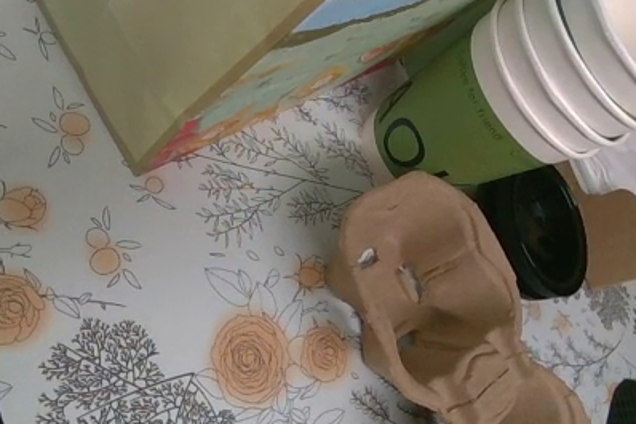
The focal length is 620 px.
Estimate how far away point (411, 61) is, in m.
0.41
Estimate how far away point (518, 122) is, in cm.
28.1
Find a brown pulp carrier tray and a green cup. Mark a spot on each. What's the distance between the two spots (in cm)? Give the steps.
Brown pulp carrier tray: pixel (422, 269), depth ≈ 34.4 cm
Green cup: pixel (437, 125), depth ≈ 31.5 cm
Gap across the image ≈ 7.7 cm
Depth gap = 34.4 − 31.5 = 2.9 cm
Straight-line distance = √(gap across the image² + depth gap²) = √(7.7² + 2.9²) = 8.2 cm
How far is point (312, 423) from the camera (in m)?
0.29
